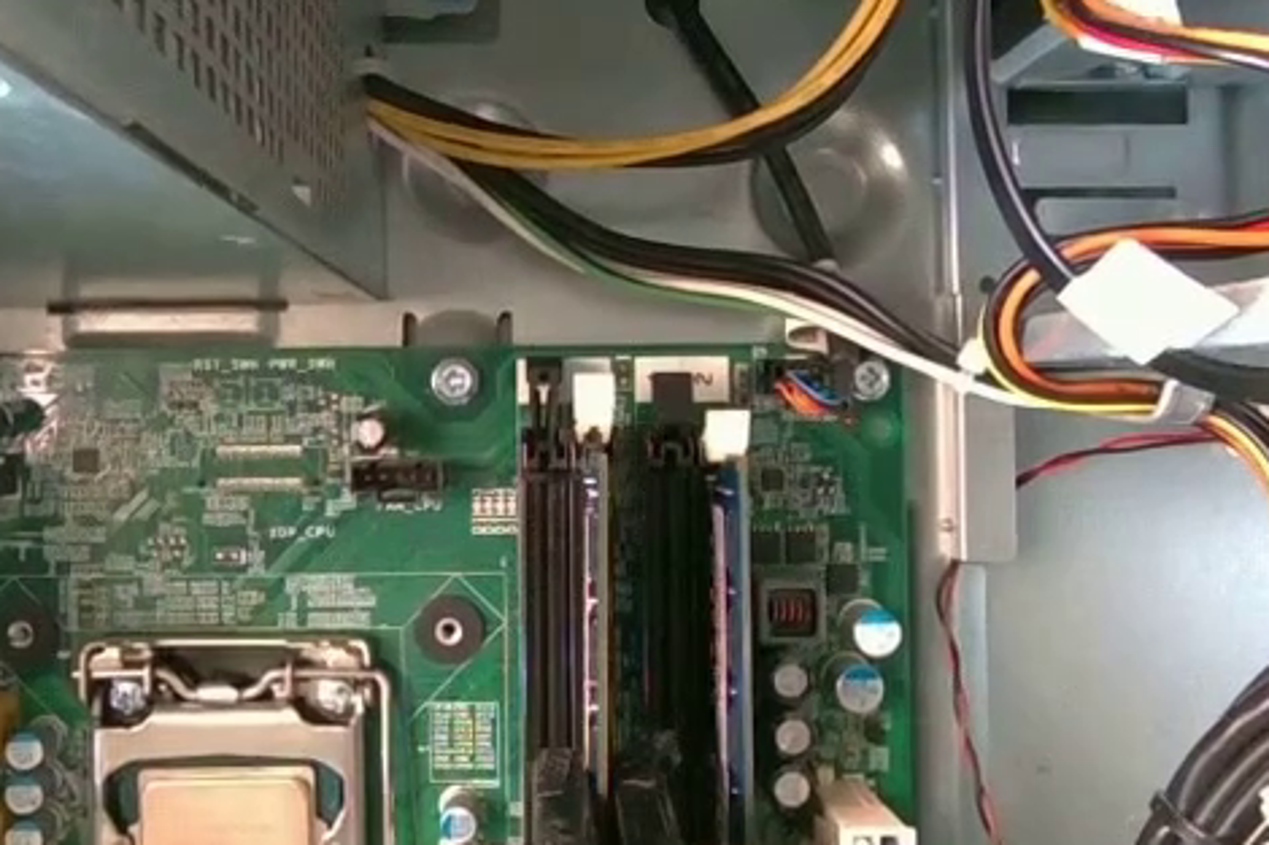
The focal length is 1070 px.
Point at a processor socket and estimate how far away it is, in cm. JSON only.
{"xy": [225, 808], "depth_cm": 18.0}
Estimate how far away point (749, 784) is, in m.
0.164
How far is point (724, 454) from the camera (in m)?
0.169
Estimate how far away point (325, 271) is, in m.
0.150
